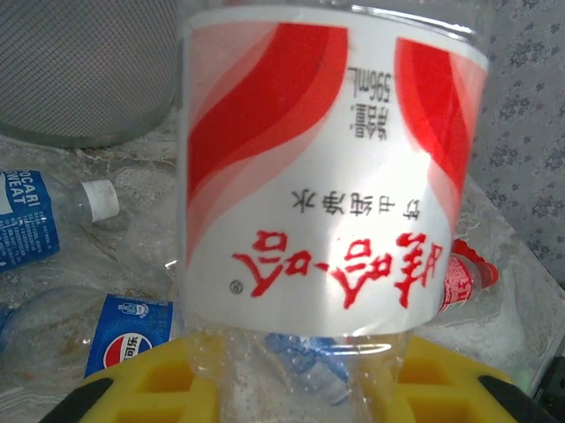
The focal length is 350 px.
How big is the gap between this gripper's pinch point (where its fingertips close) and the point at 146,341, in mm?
146

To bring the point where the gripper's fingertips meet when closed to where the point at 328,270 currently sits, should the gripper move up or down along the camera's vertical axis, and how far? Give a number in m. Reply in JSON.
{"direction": "up", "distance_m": 0.026}

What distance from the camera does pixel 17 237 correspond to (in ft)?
0.695

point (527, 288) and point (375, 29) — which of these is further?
point (527, 288)

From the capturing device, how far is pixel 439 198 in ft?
0.201

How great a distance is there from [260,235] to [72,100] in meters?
0.276

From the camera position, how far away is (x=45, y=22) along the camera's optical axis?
202mm

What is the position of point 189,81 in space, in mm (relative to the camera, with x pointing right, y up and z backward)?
(-17, 23, -60)

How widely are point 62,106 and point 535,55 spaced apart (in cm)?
66.8

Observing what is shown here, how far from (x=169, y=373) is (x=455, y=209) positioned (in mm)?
65

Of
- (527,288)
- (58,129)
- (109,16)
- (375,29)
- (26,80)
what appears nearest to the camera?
(375,29)

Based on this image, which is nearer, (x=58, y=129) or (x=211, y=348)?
(x=211, y=348)

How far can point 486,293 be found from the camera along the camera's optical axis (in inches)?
18.09

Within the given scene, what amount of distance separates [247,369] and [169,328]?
0.170 m

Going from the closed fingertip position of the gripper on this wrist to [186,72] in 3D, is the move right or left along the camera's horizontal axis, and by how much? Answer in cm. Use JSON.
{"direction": "left", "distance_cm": 1.9}

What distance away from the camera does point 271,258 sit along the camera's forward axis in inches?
2.20

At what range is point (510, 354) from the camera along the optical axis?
420 millimetres

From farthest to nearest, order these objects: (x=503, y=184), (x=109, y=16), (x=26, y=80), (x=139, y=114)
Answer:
(x=503, y=184), (x=139, y=114), (x=26, y=80), (x=109, y=16)

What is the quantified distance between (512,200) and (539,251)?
0.344ft

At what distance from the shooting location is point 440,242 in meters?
0.064

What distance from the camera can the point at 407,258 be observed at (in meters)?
0.059

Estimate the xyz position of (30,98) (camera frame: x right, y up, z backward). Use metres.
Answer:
(-0.190, 0.084, -0.253)

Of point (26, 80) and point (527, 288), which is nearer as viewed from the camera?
point (26, 80)

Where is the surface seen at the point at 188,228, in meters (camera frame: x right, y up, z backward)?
(-0.018, -0.003, -0.064)

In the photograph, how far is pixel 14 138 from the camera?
292mm

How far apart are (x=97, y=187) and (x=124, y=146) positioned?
9.2 centimetres

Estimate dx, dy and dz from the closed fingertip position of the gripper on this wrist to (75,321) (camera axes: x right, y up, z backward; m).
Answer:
(-0.152, -0.043, -0.152)
